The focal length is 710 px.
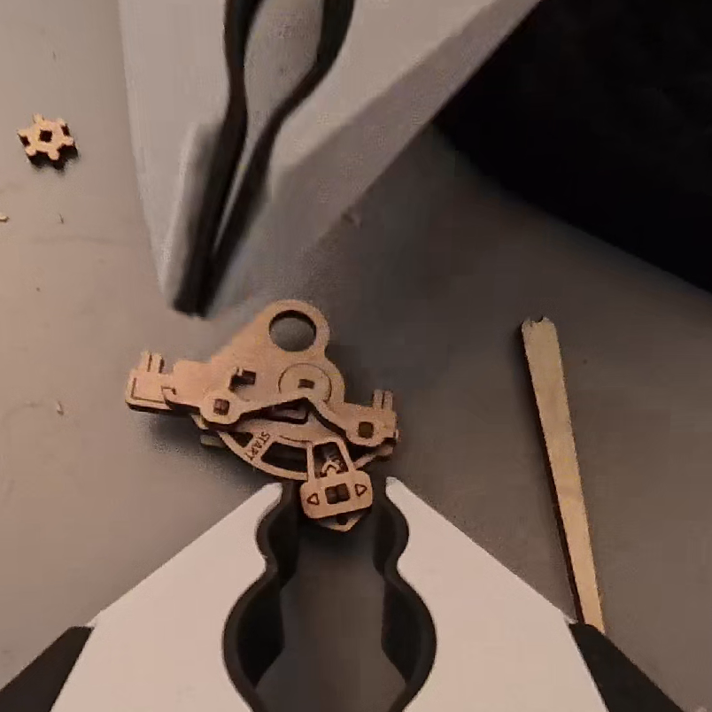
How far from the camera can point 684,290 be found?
0.637 ft

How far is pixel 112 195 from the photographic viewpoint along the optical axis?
0.590ft

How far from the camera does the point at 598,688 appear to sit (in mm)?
77

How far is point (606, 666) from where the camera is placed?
3.19 inches

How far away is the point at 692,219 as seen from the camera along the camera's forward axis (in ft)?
0.611

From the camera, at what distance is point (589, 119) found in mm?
187

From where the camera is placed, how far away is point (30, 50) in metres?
0.194

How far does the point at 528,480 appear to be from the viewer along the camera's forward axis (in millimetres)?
164
